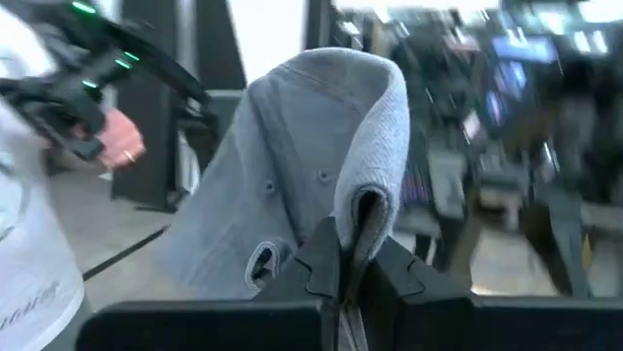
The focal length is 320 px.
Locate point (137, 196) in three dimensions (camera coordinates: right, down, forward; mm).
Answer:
(-1614, 197, 2988)

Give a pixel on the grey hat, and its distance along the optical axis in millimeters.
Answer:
[312,175], 157 millimeters

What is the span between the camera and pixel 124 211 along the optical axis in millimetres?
2865

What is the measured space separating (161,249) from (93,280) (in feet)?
7.70

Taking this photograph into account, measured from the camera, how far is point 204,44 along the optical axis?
101.10 inches

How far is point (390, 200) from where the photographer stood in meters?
0.08

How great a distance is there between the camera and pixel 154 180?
2.87 metres

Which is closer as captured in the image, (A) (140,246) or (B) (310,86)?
(B) (310,86)

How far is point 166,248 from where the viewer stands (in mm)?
188

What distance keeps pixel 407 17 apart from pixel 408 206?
3.24m

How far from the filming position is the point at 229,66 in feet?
8.44

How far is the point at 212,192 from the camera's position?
178 millimetres

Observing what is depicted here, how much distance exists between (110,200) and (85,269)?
40.91 inches

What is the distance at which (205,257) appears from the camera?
0.18 meters

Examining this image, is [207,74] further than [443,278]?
Yes

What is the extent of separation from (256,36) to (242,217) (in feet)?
8.55

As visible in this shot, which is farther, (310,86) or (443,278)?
(310,86)

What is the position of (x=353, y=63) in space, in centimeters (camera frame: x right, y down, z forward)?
(1.8, -4.9, 14.0)
